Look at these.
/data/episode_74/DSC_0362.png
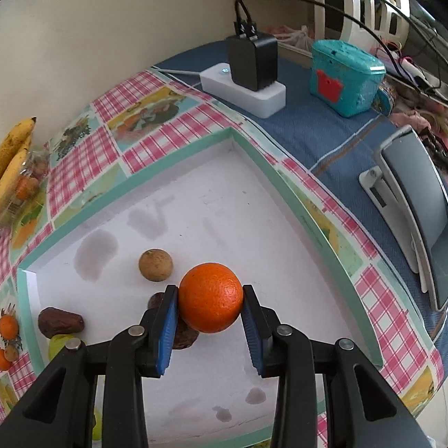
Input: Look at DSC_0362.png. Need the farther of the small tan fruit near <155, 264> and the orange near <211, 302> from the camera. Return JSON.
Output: {"result": "small tan fruit"}
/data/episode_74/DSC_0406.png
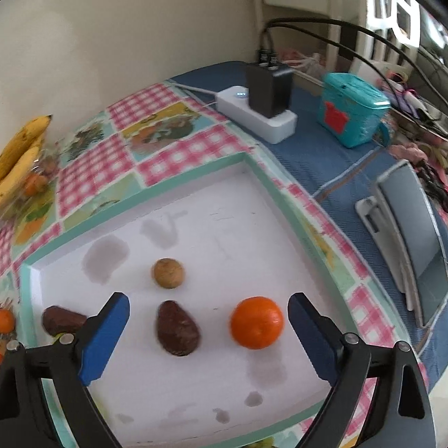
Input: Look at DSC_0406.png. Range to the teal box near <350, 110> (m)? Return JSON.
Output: {"result_m": 0.173}
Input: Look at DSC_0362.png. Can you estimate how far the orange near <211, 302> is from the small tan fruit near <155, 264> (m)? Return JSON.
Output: {"result_m": 0.070}
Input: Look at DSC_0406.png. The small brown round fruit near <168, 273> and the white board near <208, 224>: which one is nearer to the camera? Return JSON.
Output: {"result": "small brown round fruit"}
